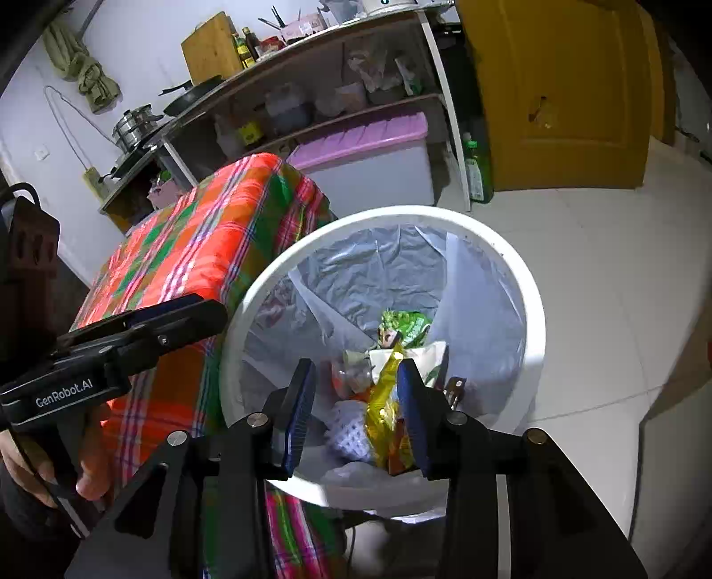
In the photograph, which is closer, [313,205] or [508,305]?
[508,305]

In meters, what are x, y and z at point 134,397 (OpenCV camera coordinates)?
(-0.169, 0.075, 0.149)

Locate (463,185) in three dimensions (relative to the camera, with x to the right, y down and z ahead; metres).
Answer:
(0.369, -0.388, 0.822)

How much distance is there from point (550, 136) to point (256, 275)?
1.05m

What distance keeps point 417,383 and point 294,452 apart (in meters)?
0.05

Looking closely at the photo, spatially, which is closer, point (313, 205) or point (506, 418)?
point (506, 418)

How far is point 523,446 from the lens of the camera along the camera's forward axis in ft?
0.20

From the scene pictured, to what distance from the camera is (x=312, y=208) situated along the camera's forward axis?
44.8 cm

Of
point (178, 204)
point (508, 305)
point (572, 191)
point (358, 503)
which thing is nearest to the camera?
point (358, 503)

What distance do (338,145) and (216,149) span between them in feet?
2.15

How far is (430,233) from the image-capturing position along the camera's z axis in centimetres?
23.7

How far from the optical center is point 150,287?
24.8 centimetres

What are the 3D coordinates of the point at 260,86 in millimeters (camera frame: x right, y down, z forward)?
(-406, -922, 872)

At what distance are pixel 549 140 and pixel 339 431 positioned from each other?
1.08 m

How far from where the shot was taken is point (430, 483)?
105 mm

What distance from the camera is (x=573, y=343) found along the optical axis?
514 millimetres

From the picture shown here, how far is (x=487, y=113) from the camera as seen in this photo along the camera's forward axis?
26.31 inches

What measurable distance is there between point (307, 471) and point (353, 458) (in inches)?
3.09

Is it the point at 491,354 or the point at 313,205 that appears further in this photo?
the point at 313,205

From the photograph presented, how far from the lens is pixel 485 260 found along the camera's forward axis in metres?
0.19

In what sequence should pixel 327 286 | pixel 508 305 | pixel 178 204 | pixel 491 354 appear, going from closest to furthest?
pixel 508 305 → pixel 491 354 → pixel 327 286 → pixel 178 204

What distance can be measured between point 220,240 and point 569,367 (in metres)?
0.72

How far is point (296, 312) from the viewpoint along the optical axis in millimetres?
283
